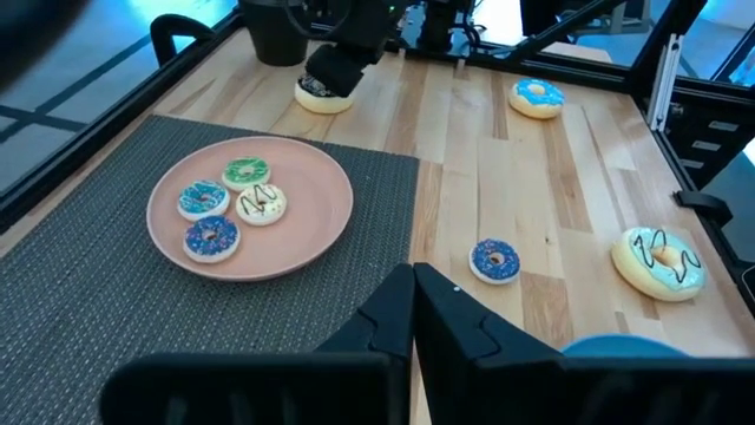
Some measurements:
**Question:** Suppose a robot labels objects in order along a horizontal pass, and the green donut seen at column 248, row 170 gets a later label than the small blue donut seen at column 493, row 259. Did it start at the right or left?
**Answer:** Right.

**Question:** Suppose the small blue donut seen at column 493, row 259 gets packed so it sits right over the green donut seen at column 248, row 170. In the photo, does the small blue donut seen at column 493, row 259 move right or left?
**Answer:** Left.

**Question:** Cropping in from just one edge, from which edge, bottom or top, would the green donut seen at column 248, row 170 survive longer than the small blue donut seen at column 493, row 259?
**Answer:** Bottom.

